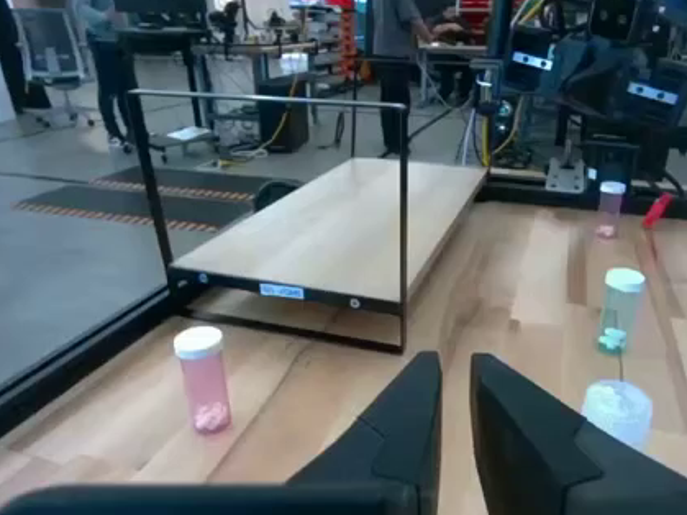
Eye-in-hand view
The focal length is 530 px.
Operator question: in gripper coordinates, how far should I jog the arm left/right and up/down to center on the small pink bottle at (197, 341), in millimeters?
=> left: 137 mm / down: 86 mm
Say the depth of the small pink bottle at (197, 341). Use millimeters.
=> approximately 316 mm
